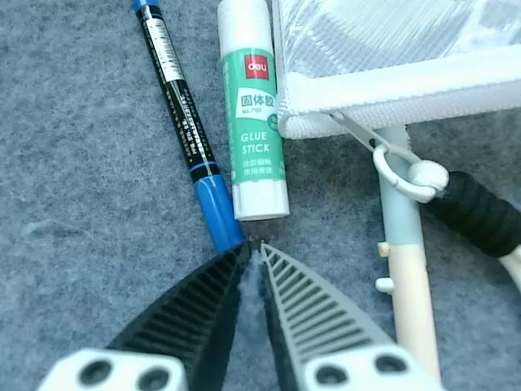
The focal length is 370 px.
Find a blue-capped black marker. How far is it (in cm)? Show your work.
Pixel: (182, 121)
Endpoints: (175, 128), (199, 119)
Apparent size = √((199 − 175)² + (128 − 119)²) = 26 px
Actual size ≈ 1.1 cm
Depth = focal length × actual size ÷ apparent size = 370 × 1.1 ÷ 26 = 15.7 cm
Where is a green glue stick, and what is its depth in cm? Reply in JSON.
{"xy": [256, 115], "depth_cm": 12.9}
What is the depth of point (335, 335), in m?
0.087
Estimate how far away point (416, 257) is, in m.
0.128
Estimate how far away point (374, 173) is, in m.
0.142
